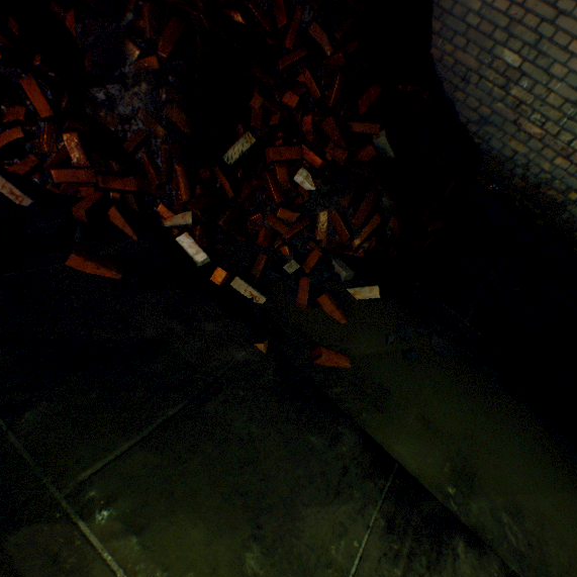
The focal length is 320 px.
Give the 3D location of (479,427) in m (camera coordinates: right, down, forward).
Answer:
(1.60, 1.16, 2.64)

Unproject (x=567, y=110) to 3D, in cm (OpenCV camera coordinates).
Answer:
(265, -169, 299)

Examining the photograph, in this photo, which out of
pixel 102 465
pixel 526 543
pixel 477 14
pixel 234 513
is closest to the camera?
pixel 102 465

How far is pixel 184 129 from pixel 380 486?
2914 millimetres

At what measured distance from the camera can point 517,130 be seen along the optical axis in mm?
3293

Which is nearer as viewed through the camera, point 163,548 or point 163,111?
point 163,548

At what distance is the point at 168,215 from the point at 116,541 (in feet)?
7.41

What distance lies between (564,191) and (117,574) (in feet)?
15.1

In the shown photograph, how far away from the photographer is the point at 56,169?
96.6 inches

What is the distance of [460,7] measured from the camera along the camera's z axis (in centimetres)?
310

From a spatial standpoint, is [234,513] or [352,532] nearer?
[234,513]

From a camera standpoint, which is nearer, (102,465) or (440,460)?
(102,465)

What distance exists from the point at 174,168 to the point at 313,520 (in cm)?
263

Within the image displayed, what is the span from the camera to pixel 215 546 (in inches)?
56.8

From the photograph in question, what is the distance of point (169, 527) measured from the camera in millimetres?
1398

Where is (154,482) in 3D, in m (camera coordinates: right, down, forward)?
(-0.61, 0.89, 1.51)

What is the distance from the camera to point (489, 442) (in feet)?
8.49

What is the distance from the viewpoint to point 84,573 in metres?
1.21

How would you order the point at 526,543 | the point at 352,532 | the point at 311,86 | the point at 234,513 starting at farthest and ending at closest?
the point at 311,86 → the point at 526,543 → the point at 352,532 → the point at 234,513

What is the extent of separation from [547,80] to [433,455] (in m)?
3.54

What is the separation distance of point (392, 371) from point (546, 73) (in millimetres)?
3128

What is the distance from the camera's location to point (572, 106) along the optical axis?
295 centimetres

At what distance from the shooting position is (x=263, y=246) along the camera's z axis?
3106 millimetres
